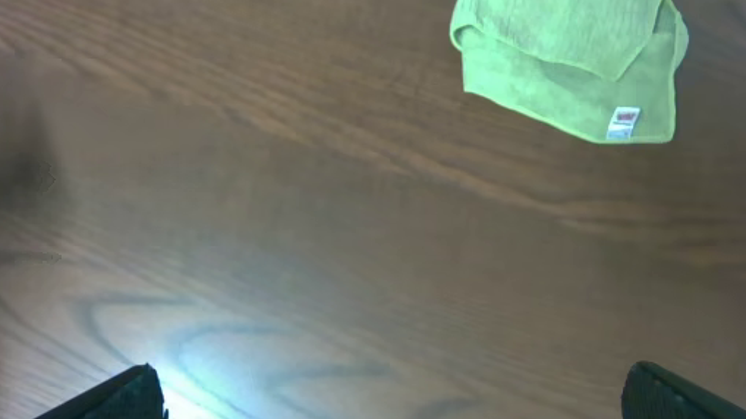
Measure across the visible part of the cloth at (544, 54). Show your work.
Actual size ≈ 21.0 cm
Opposite edges: (462, 54), (683, 54)
Size in pixels = 683 - 462 = 221 px
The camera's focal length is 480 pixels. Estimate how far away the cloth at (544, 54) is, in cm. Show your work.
Distance from the camera = focal length · actual size / size in pixels = 480 · 21.0 / 221 = 45.6 cm
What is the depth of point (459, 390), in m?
0.43
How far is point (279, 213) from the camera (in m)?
0.46
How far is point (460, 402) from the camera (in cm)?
42.5
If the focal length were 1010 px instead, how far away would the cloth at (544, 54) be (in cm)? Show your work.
Distance from the camera = focal length · actual size / size in pixels = 1010 · 21.0 / 221 = 96.0 cm
